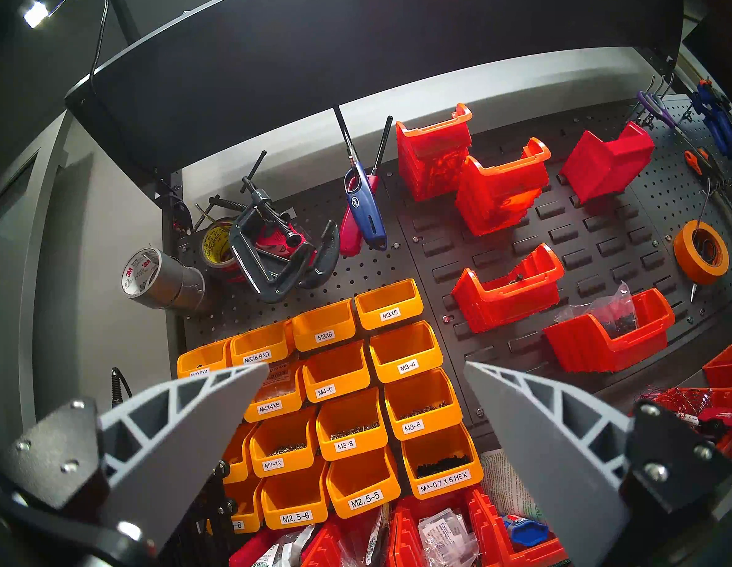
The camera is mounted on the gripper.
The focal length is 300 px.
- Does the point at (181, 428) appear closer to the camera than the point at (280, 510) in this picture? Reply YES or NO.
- YES
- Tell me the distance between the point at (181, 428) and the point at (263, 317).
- 0.494 meters
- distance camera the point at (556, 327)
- 0.409 meters
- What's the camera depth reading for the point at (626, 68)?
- 0.726 meters
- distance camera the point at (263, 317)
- 0.540 meters
